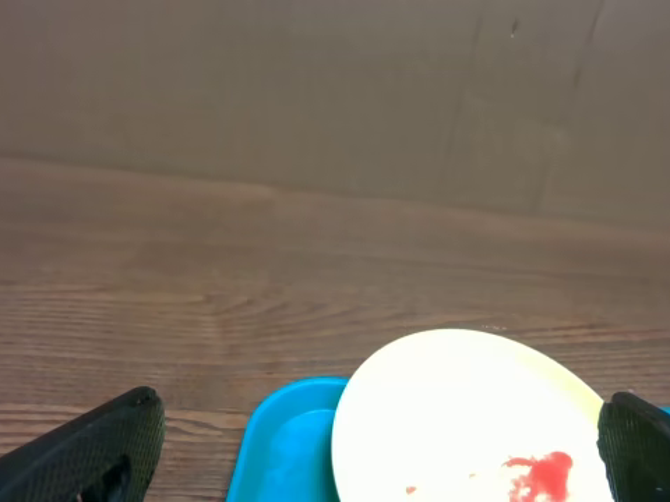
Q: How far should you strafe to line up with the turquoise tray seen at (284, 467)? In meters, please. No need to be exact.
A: 0.06 left
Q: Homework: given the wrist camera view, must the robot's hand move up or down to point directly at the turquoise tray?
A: down
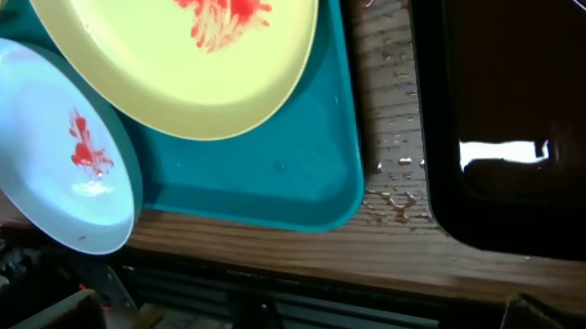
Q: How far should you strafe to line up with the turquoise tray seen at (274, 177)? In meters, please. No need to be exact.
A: 0.02 left
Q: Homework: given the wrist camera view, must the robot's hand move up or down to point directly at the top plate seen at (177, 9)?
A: up
